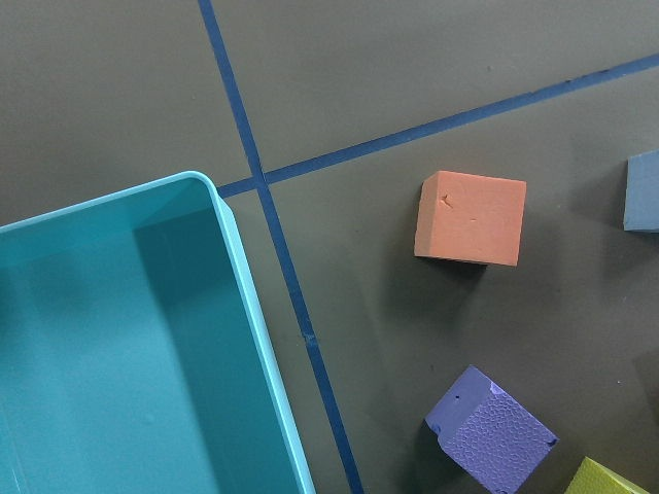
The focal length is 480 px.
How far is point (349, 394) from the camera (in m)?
0.39
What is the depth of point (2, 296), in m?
0.38
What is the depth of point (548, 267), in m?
0.39
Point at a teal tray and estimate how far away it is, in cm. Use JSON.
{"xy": [142, 388], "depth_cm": 38.3}
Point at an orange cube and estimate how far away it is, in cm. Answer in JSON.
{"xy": [470, 213], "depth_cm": 33.3}
